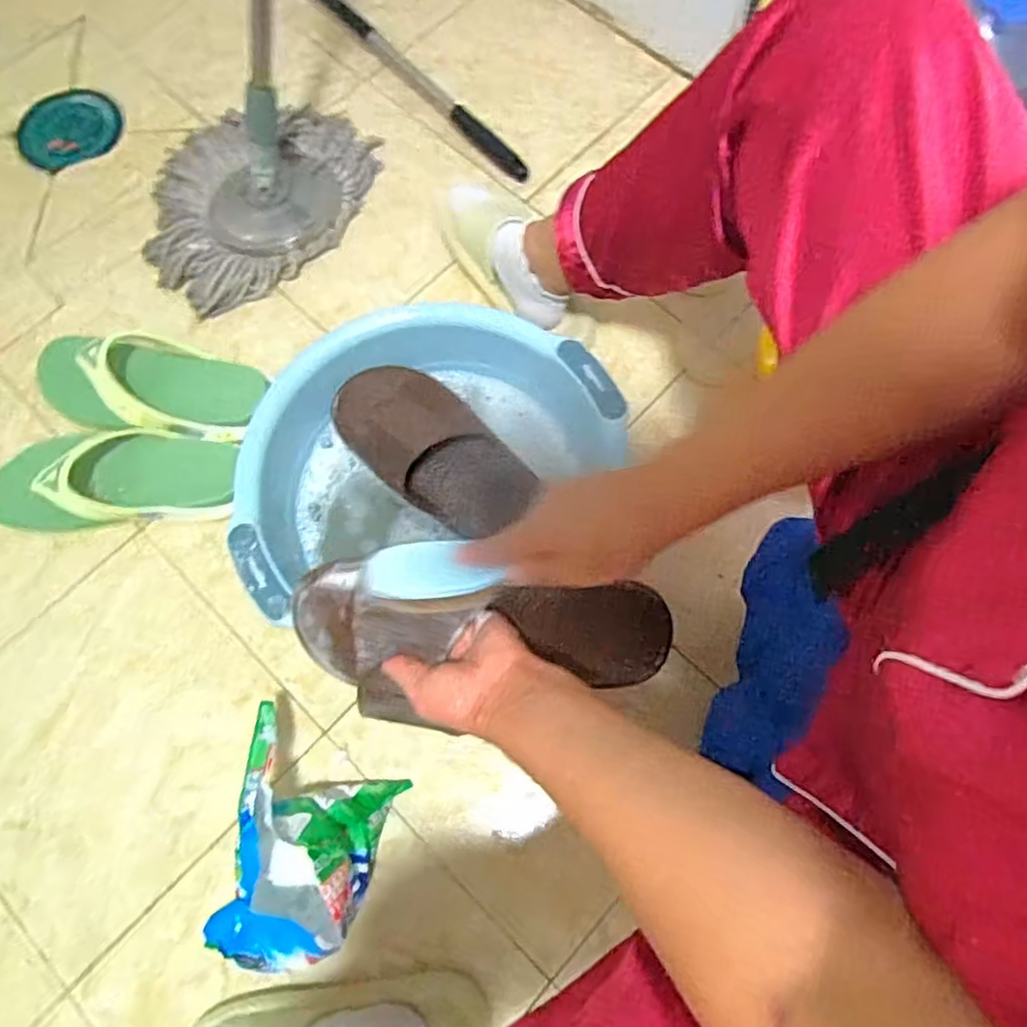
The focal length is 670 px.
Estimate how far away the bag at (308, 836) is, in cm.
58.9
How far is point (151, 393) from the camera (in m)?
0.719
